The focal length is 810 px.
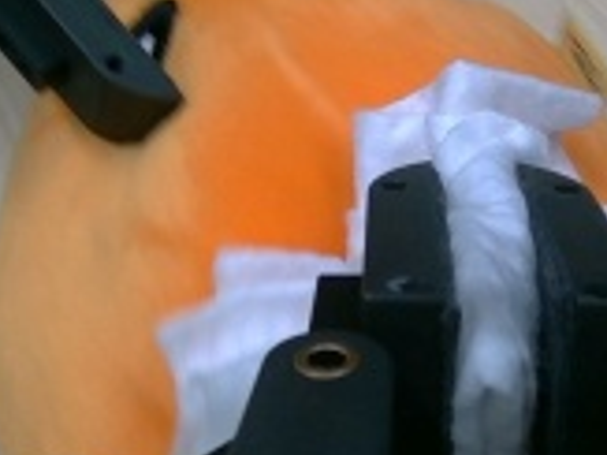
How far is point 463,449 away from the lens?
79 millimetres

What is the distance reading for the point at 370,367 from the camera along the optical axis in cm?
6.8

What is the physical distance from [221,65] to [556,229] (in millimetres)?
62

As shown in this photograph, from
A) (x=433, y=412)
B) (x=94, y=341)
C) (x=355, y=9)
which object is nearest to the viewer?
(x=433, y=412)

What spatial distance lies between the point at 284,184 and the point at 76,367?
34 millimetres

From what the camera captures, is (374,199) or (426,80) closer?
(374,199)

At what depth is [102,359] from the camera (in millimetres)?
102

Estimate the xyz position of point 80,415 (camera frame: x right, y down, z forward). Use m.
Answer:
(-0.027, 0.023, 0.103)

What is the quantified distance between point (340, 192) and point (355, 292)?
2.6cm

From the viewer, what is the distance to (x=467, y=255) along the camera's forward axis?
0.087 metres

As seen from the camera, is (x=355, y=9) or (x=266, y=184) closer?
(x=266, y=184)

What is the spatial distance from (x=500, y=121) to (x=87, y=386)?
6.1 cm

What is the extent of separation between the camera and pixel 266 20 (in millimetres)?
129

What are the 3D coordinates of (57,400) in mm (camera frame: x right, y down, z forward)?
(-30, 21, 106)

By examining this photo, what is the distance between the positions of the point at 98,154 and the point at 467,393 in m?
0.071

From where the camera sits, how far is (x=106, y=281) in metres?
0.106

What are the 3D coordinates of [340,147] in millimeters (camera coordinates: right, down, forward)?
(5, -11, 110)

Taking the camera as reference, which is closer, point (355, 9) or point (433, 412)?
point (433, 412)

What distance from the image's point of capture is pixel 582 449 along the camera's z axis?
0.074 m

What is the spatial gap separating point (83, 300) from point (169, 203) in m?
0.016

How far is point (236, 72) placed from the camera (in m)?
0.122

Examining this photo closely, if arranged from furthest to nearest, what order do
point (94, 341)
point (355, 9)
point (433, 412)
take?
point (355, 9) → point (94, 341) → point (433, 412)

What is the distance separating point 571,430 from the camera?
7.3 cm
